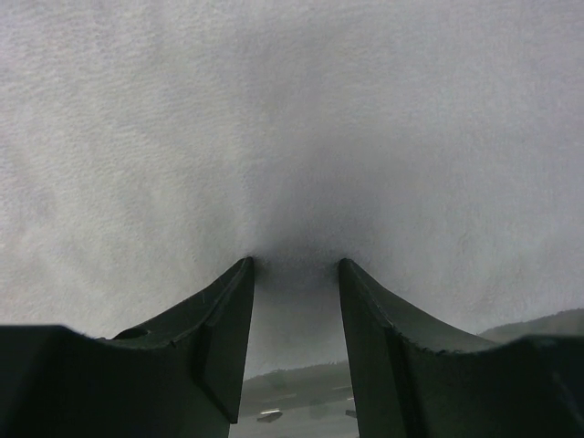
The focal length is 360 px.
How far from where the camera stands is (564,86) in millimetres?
135

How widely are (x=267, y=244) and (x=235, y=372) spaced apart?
5.8 cm

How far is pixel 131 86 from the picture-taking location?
0.436 feet

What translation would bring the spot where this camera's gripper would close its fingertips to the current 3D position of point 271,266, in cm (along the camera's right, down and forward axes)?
(-1.1, 0.0, 0.6)

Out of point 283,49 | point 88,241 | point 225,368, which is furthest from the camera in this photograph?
point 88,241

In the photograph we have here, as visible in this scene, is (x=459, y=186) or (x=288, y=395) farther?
(x=288, y=395)

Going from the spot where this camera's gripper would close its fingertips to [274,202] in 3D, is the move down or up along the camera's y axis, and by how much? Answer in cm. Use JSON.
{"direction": "up", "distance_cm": 2.7}

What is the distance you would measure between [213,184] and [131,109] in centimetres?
4.1

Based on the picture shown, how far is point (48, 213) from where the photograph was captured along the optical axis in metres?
0.147

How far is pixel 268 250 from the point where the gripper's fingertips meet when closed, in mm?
14

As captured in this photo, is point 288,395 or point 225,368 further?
point 288,395

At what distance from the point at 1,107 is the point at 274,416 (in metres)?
0.187

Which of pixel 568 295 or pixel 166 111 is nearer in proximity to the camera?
pixel 166 111

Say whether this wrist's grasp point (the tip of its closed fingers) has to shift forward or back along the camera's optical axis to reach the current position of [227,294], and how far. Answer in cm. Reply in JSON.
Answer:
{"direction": "back", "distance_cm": 4.7}

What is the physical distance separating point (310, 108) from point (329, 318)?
0.091 meters

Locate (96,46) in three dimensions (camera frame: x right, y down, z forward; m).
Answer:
(-0.073, -0.064, 0.128)

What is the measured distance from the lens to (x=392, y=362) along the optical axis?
0.067 m

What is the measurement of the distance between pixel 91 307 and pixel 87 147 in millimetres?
70

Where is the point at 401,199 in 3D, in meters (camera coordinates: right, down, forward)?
(0.044, -0.011, 0.154)

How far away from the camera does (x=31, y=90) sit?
5.18 inches

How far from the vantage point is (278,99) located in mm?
135

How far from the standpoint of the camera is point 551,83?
13.6 centimetres

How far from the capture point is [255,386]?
0.612ft

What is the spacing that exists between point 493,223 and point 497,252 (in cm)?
1.3

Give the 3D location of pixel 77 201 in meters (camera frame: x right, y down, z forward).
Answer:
(-0.091, -0.010, 0.146)

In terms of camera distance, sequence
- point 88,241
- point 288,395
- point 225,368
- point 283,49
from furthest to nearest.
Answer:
point 288,395, point 88,241, point 283,49, point 225,368

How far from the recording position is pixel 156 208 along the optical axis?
148 millimetres
